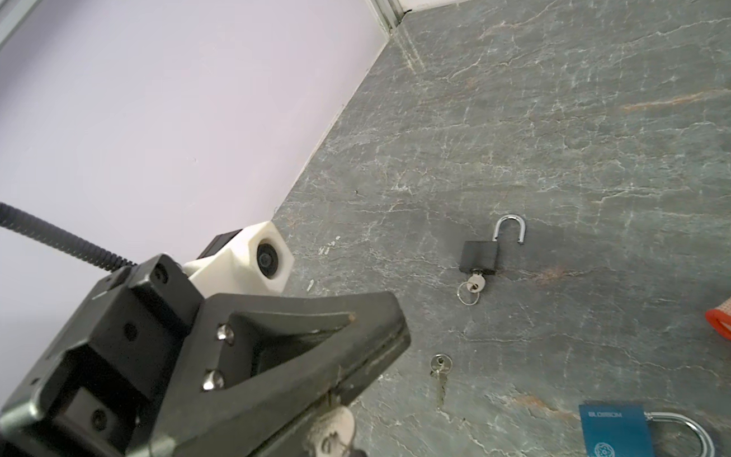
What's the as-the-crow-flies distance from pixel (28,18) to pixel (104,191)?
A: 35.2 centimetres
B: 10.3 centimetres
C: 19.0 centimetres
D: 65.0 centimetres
C
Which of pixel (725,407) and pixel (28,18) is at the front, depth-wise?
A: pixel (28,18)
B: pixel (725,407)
B
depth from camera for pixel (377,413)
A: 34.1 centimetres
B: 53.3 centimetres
A
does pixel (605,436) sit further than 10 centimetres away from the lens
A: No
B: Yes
B
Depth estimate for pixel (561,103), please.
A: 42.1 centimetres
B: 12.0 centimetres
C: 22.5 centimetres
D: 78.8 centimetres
A
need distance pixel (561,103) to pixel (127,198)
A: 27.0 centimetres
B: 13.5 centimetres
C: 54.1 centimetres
C
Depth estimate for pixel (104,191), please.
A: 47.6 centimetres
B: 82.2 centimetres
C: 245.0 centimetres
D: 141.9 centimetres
A
